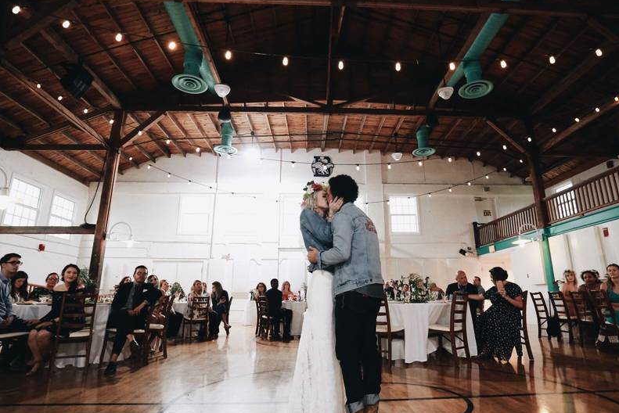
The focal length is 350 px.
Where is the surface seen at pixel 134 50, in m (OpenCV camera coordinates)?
(-4.16, -3.72, 8.47)

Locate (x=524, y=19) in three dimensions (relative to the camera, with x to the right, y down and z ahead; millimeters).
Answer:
(4692, -4060, 7308)

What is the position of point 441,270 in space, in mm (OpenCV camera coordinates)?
(5145, 2469, 13251)

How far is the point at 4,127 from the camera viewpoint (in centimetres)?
981

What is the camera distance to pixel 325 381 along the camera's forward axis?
6.34 ft

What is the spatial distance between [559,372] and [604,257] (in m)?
7.38

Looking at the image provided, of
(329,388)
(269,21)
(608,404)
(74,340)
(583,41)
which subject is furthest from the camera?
(269,21)

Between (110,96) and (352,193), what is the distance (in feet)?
30.3

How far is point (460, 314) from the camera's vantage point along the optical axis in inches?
187

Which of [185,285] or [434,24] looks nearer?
[434,24]

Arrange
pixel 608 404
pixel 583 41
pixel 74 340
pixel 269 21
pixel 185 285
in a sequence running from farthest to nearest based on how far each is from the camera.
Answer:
pixel 185 285, pixel 269 21, pixel 583 41, pixel 74 340, pixel 608 404

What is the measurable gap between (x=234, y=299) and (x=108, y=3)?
964 cm

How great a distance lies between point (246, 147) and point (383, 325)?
10.6 m

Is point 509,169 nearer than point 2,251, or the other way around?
point 2,251

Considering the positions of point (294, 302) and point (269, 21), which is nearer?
point (294, 302)

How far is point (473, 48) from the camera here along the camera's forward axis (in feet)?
22.1

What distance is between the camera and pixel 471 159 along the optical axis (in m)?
14.3

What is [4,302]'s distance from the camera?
4158mm

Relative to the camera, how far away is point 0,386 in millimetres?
3486

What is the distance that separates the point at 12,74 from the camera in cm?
722

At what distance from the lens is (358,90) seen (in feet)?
34.7

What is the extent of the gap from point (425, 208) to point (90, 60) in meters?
11.9

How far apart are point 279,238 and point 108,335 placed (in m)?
9.07
